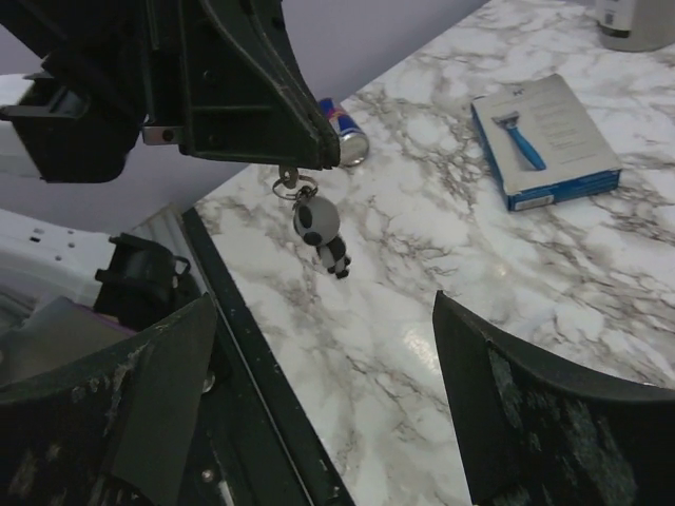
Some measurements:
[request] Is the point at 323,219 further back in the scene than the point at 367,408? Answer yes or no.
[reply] No.
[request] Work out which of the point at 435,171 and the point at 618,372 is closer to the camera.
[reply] The point at 618,372.
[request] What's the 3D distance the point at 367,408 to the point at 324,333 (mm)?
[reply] About 99 mm.
